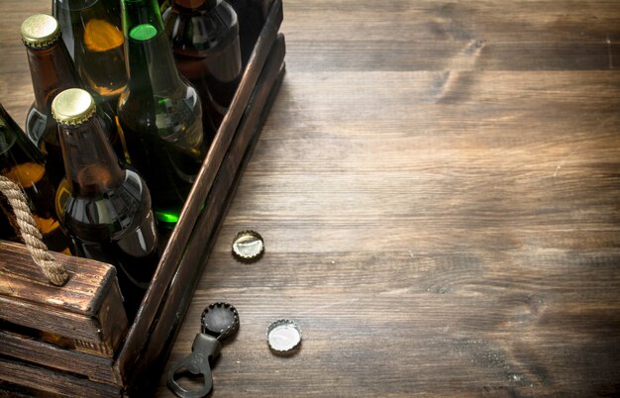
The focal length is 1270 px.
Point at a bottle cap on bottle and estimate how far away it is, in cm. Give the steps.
Pixel: (72, 106)
Opposite edges: (51, 112), (94, 101)
Size in pixels = sqrt((94 - 51)^2 + (112 - 101)^2) = 44 px
True size: about 2.9 cm
Distance = focal length * true size / size in pixels = 1270 * 2.9 / 44 = 83.7 cm
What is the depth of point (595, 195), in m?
1.133
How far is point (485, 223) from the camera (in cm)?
111.1
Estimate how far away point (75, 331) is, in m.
0.890
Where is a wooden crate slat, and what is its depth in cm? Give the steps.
Pixel: (210, 220)
Opposite edges: (139, 389), (281, 36)
Size in pixels = sqrt((281 - 139)^2 + (389 - 36)^2) = 380 px
True size: about 32.1 cm
Distance = focal length * true size / size in pixels = 1270 * 32.1 / 380 = 107.3 cm
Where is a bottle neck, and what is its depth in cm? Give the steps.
Pixel: (89, 158)
Opposite edges: (75, 125), (102, 192)
Size in pixels = sqrt((102 - 75)^2 + (192 - 125)^2) = 72 px
True size: about 5.1 cm
Distance = focal length * true size / size in pixels = 1270 * 5.1 / 72 = 90.0 cm
